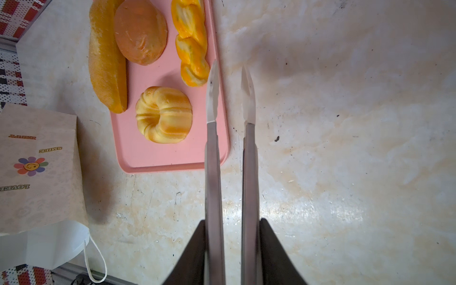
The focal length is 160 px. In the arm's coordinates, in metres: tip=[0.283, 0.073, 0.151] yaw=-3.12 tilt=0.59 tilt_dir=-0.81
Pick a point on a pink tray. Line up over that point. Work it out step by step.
Pink tray: at (143, 155)
Going straight down, the gripper lands at: (229, 230)
Error right in the picture ≈ -0.256 m
Error up in the picture ≈ 0.011 m
Picture right, in the arm's axes = (cos(yaw), sin(yaw)) = (cos(-3.12), sin(-3.12)) = (-1.000, -0.022)
Picture up, in the arm's axes = (-sin(yaw), cos(yaw)) = (0.022, -1.000)
Move = error right × picture right + error up × picture up = -0.256 × (-1.000, -0.022) + 0.011 × (0.022, -1.000) = (0.256, -0.005) m
Goal = tip + move = (0.283, 0.073) + (0.256, -0.005) = (0.539, 0.068) m
Distance to move = √(0.256² + (-0.005)²) = 0.256 m
Lined up before moving (within 0.02 m)? 0.256 ≥ 0.02, so no
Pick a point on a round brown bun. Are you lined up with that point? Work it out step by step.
Round brown bun: at (140, 22)
Going straight down, the gripper lands at: (229, 230)
Error right in the picture ≈ -0.183 m
Error up in the picture ≈ 0.208 m
Picture right, in the arm's axes = (cos(yaw), sin(yaw)) = (cos(-3.12), sin(-3.12)) = (-1.000, -0.022)
Picture up, in the arm's axes = (-sin(yaw), cos(yaw)) = (0.022, -1.000)
Move = error right × picture right + error up × picture up = -0.183 × (-1.000, -0.022) + 0.208 × (0.022, -1.000) = (0.188, -0.204) m
Goal = tip + move = (0.283, 0.073) + (0.188, -0.204) = (0.471, -0.131) m
Distance to move = √(0.188² + (-0.204)²) = 0.277 m
Lined up (within 0.02 m)? 0.277 ≥ 0.02, so no
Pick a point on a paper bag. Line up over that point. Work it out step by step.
Paper bag: at (43, 181)
Going straight down, the gripper lands at: (229, 230)
Error right in the picture ≈ -0.398 m
Error up in the picture ≈ -0.029 m, after correcting for the viewing angle (in raw pixels, the point is above the landing spot)
Picture right, in the arm's axes = (cos(yaw), sin(yaw)) = (cos(-3.12), sin(-3.12)) = (-1.000, -0.022)
Picture up, in the arm's axes = (-sin(yaw), cos(yaw)) = (0.022, -1.000)
Move = error right × picture right + error up × picture up = -0.398 × (-1.000, -0.022) + (-0.029) × (0.022, -1.000) = (0.397, 0.038) m
Goal = tip + move = (0.283, 0.073) + (0.397, 0.038) = (0.680, 0.111) m
Distance to move = √(0.397² + 0.038²) = 0.399 m
Lined up before moving (within 0.02 m)? 0.399 ≥ 0.02, so no
